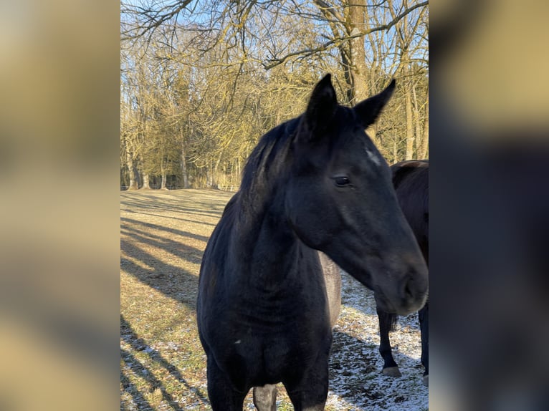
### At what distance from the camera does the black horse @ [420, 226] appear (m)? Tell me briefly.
Looking through the camera, the black horse @ [420, 226] is about 3.29 metres away.

